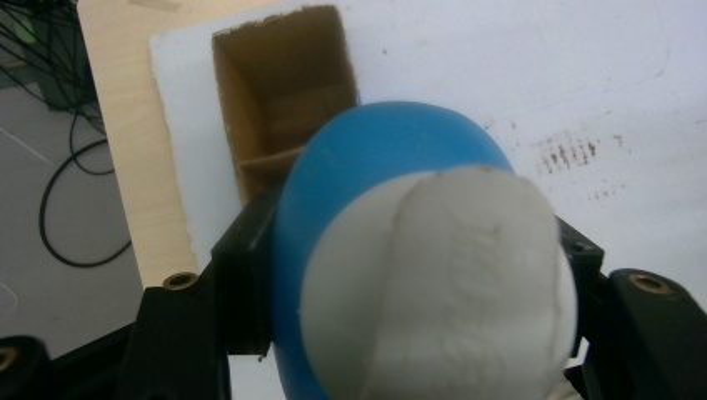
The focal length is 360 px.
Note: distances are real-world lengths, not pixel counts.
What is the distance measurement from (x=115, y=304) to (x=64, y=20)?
0.84m

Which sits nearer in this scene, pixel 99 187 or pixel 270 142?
pixel 270 142

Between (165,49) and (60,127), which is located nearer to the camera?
(165,49)

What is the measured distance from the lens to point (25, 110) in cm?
113.4

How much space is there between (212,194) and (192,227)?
48 millimetres

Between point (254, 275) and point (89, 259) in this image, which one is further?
point (89, 259)

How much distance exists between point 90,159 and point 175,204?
918 mm

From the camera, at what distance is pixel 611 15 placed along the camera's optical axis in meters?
0.42

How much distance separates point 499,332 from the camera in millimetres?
54

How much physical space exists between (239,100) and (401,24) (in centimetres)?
23.2

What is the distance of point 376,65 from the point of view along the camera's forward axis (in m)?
0.43

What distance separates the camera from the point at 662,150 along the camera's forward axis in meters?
0.42

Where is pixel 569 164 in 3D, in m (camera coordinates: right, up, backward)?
(0.252, 0.042, -0.420)

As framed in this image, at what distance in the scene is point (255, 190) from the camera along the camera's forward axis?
0.948ft

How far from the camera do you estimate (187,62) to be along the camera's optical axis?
0.44 meters

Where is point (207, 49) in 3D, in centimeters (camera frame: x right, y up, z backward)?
(-17.9, 18.5, -44.1)

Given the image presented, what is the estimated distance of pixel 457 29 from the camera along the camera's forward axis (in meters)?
0.43
